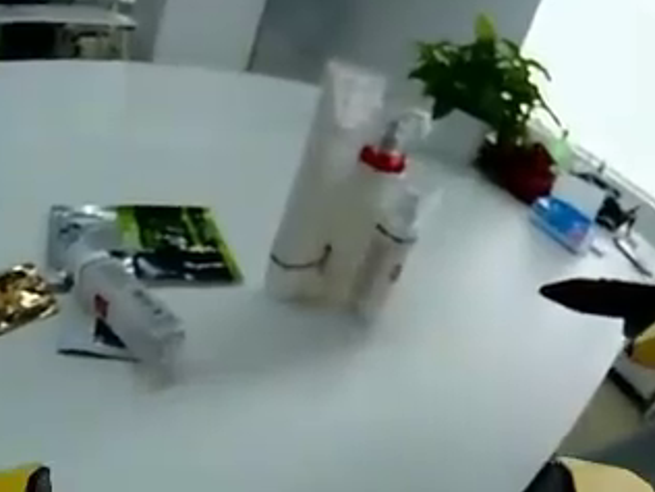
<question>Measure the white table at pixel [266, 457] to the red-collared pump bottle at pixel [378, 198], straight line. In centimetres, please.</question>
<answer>20.1</answer>
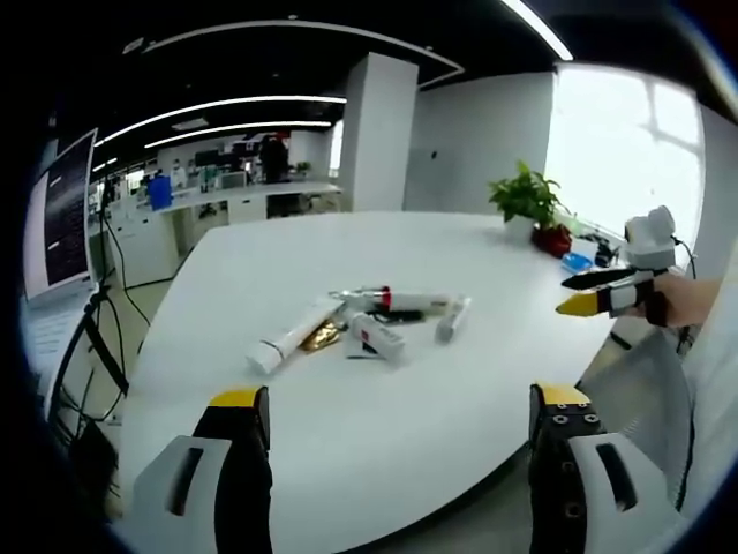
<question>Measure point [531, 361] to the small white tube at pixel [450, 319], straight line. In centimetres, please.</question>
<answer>15.5</answer>
